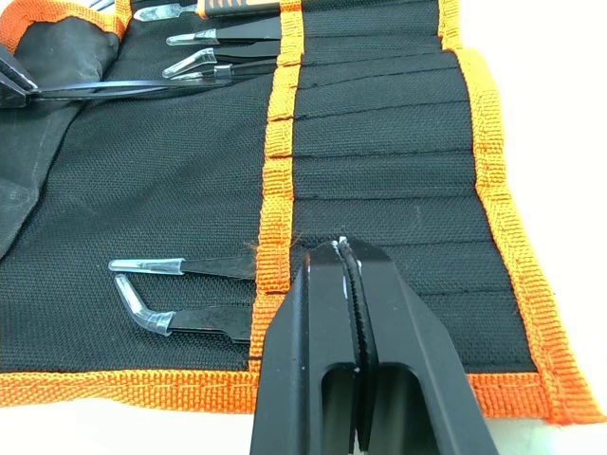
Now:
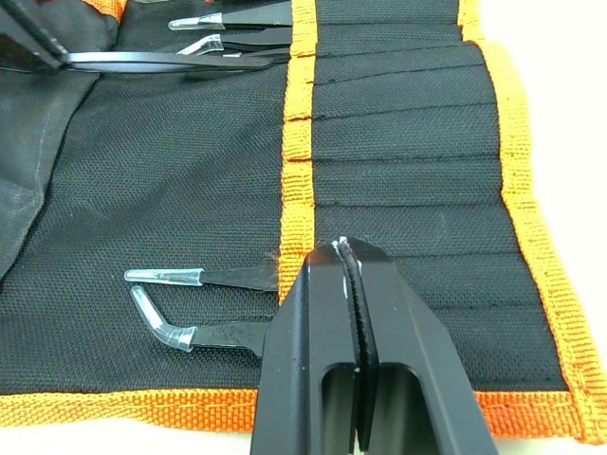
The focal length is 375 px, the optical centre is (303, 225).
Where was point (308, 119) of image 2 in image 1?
[290, 119]
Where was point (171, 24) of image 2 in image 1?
[168, 40]
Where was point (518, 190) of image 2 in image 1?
[492, 183]
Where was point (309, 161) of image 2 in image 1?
[290, 157]
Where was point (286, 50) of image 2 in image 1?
[274, 61]
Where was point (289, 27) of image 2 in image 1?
[278, 40]
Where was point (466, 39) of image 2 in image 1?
[445, 48]
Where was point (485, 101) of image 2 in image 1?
[458, 99]
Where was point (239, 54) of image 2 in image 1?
[230, 65]
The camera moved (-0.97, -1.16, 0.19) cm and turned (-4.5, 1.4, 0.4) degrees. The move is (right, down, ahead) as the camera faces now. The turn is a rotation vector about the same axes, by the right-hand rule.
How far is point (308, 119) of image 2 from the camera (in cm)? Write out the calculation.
Match in image 1: (290, 119)
Lens distortion: small
With the camera's turn undone = (290, 119) rotated by (4.5, -1.4, -0.4) degrees = (279, 86)
Shift in y = 86 - 119 = -33 px
Pixels from centre = 86 - 225 = -139 px
Depth = (focal length * move down - pixels from centre * move ahead) / shift = (375 * (-1.16) - (-139) * 0.19) / (-33) = (-435 - (-26.41)) / (-33) = -408.59 / (-33) = 12.4 cm
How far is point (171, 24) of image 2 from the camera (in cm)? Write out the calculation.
Match in image 1: (168, 40)
Lens distortion: small
With the camera's turn undone = (168, 40) rotated by (4.5, -1.4, -0.4) degrees = (150, 1)
Shift in y = 1 - 24 = -23 px
Pixels from centre = 1 - 225 = -224 px
Depth = (focal length * move down - pixels from centre * move ahead) / shift = (375 * (-1.16) - (-224) * 0.19) / (-23) = (-435 - (-42.56)) / (-23) = -392.44 / (-23) = 17.1 cm
